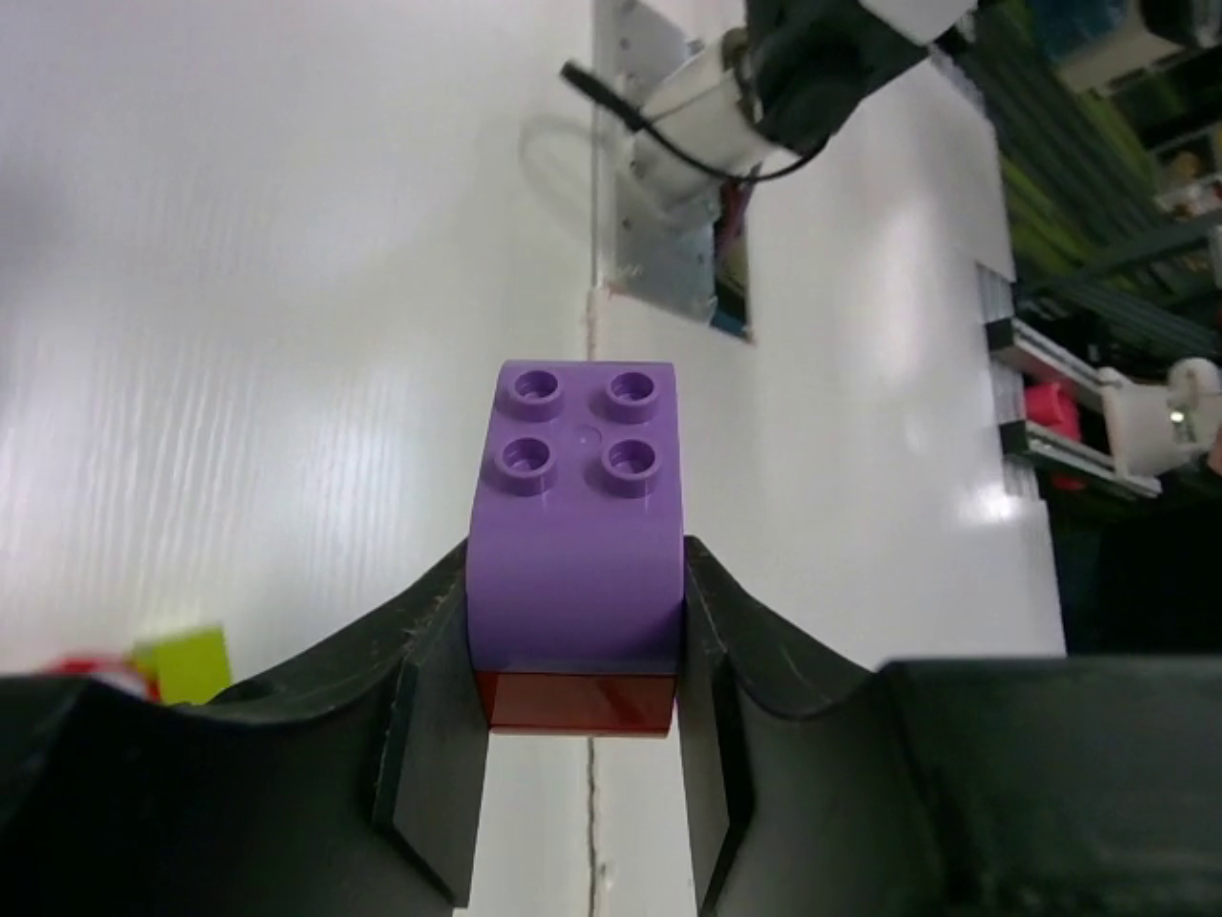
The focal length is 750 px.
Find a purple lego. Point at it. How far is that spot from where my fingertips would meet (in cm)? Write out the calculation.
Where the fingertips would meet: pixel (584, 552), depth ≈ 14.9 cm
Purple lego: pixel (575, 549), depth ≈ 11.4 cm
Ahead = object depth - fingertip depth = 11.4 - 14.9 = -3.5 cm
Right of the fingertips ≈ 0.0 cm
Down from the fingertips ≈ -0.5 cm
Total distance = sqrt(ahead^2 + right^2 + down^2) = sqrt((-3.5)^2 + 0.0^2 + (-0.5)^2) = 3.5 cm
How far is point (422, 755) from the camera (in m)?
0.09
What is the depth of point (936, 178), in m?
0.74
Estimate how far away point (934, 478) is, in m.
0.61
